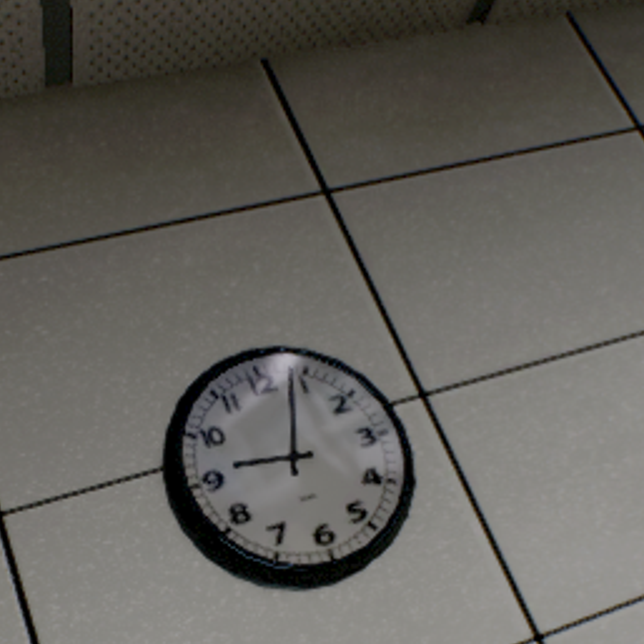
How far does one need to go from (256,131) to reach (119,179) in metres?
0.33

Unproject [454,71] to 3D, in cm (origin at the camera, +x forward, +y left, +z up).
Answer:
(207, -29, 55)

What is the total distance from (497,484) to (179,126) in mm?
976

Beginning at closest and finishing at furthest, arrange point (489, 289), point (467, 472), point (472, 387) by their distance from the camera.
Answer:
1. point (467, 472)
2. point (472, 387)
3. point (489, 289)

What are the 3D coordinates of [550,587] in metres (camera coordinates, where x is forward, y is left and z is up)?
(1.43, -0.40, -0.48)

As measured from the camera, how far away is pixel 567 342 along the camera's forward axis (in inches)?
68.3

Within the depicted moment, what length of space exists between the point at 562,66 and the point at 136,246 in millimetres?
1169

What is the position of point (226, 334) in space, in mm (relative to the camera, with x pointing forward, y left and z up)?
(1533, 185, -32)

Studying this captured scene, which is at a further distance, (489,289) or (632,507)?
(489,289)

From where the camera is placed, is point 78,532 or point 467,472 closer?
point 78,532

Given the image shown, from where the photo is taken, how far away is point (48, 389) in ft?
4.51

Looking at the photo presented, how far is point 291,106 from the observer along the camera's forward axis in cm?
188

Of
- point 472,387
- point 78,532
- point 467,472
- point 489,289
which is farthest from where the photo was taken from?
point 489,289

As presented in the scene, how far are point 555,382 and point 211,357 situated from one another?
0.69 meters

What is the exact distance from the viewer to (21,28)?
159cm

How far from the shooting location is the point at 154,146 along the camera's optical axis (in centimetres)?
172

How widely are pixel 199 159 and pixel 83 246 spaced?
12.9 inches

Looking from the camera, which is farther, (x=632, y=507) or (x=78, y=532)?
(x=632, y=507)

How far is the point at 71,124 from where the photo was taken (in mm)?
1700

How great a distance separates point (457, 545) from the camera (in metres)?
1.43

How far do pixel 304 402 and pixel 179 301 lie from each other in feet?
1.05

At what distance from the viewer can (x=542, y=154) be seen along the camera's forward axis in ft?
6.55

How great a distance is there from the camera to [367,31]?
2.01 m
